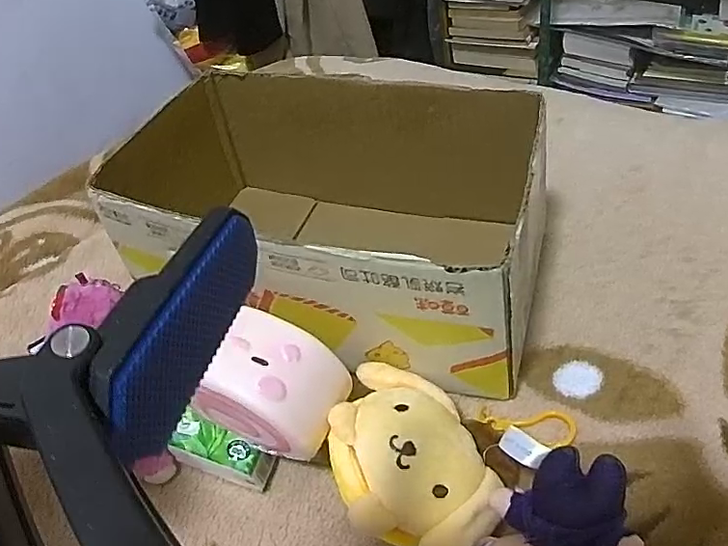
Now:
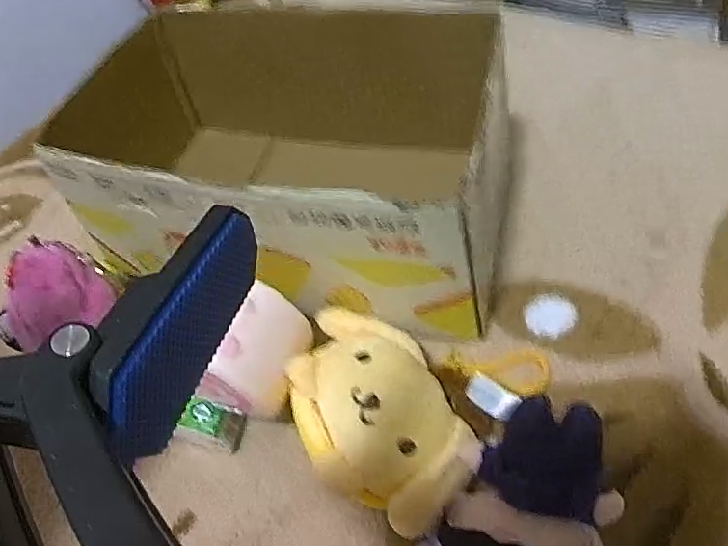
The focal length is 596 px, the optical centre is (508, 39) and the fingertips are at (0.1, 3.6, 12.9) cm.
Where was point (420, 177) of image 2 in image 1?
[465, 243]
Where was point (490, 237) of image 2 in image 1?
[525, 304]
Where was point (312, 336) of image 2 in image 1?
[352, 387]
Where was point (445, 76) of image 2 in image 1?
[490, 149]
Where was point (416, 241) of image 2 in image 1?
[460, 303]
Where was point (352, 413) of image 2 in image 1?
[388, 458]
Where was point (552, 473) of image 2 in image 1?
[578, 518]
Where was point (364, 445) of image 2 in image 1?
[399, 488]
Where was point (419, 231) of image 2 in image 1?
[465, 293]
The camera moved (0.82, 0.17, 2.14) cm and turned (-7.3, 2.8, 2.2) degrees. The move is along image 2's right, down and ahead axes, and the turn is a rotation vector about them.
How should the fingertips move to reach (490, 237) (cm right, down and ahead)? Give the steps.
Match in image 1: (525, 304)
Lens distortion: too large to triangulate
Depth by eye ≈ 28.7 cm
Right of the camera ≈ -0.9 cm
Down from the camera ≈ 9.9 cm
Offset = (right, down, depth) - fingertips = (-0.9, 9.9, 28.7) - (0.1, 3.6, 12.9) = (-1.0, 6.3, 15.8) cm
Between the fingers? no
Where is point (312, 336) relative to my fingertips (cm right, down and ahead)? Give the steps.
Match in image 1: (352, 387)
Lens distortion: too large to triangulate
Depth by eye ≈ 24.0 cm
Right of the camera ≈ -9.0 cm
Down from the camera ≈ 13.7 cm
Offset = (right, down, depth) - fingertips = (-9.0, 13.7, 24.0) - (0.1, 3.6, 12.9) = (-9.1, 10.1, 11.1) cm
Between the fingers? no
